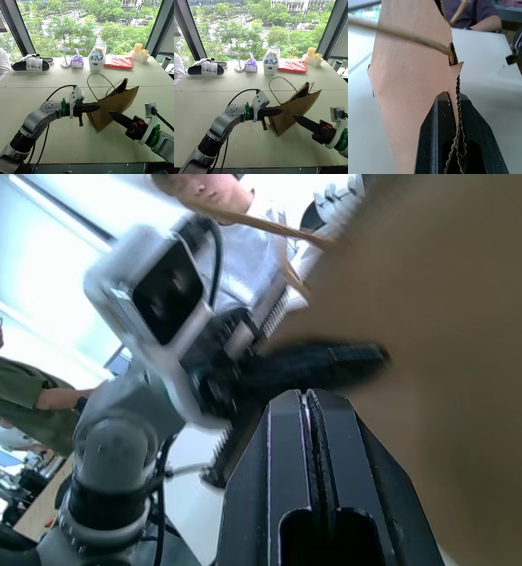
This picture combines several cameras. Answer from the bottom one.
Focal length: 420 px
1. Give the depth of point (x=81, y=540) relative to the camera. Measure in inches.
approximately 11.3in
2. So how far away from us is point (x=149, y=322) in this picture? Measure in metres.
approximately 0.183m
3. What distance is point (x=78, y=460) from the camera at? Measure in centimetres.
approximately 27.1cm
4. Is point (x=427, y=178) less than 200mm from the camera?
yes
